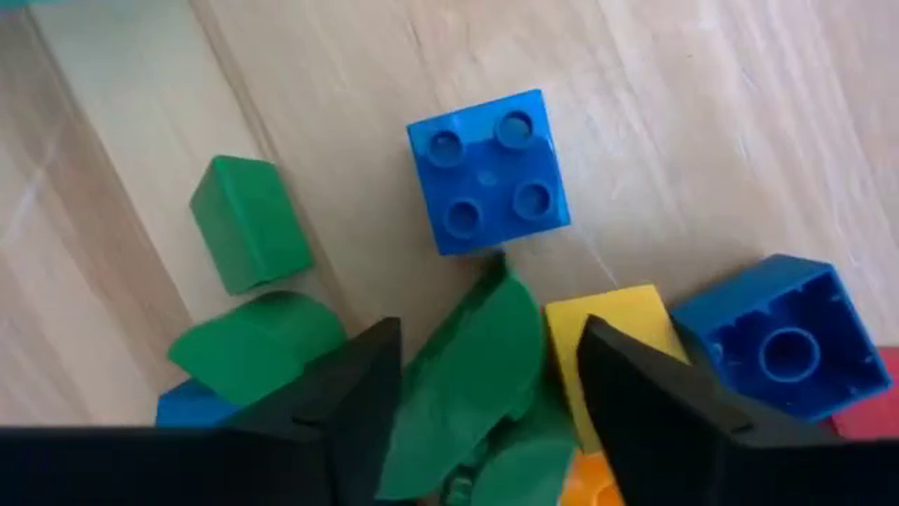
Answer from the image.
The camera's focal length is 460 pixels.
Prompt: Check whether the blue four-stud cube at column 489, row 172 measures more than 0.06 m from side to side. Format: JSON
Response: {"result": false}

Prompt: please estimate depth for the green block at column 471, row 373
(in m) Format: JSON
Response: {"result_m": 0.093}

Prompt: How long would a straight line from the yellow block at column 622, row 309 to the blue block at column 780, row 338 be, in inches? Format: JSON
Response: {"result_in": 1.4}

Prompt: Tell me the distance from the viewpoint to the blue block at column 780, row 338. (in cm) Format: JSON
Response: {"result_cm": 10.2}

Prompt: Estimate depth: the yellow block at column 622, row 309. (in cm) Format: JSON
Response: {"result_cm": 10.8}

